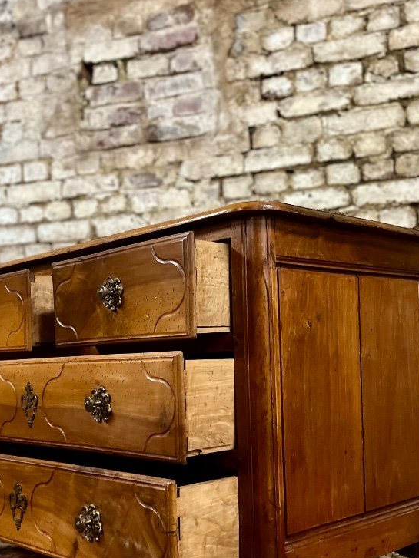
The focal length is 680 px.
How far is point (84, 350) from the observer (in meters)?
1.83

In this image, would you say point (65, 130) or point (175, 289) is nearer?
point (175, 289)

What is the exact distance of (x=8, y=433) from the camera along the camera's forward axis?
187cm

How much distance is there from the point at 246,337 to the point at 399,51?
192 centimetres

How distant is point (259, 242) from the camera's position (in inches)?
57.4

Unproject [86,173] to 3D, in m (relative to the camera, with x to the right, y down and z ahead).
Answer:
(-0.61, -0.53, 3.41)

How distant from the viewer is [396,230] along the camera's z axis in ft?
6.02

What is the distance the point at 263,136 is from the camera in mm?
3084

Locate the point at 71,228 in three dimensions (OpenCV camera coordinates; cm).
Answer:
(-69, -25, 340)

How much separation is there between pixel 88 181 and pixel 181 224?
199 centimetres

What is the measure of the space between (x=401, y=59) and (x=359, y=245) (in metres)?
1.46

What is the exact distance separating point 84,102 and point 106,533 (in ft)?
8.17

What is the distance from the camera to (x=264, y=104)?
10.1ft

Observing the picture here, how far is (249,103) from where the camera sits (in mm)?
3116

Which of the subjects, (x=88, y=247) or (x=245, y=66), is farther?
(x=245, y=66)

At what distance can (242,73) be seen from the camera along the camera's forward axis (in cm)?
314

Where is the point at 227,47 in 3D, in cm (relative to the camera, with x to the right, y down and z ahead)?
(8, -105, 317)

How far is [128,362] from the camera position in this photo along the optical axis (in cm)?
147

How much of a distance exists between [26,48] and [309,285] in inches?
104

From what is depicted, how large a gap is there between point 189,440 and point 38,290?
772 millimetres

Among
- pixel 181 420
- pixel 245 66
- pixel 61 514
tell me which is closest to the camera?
pixel 181 420

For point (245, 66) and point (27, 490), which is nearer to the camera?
point (27, 490)

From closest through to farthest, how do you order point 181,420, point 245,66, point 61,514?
point 181,420
point 61,514
point 245,66
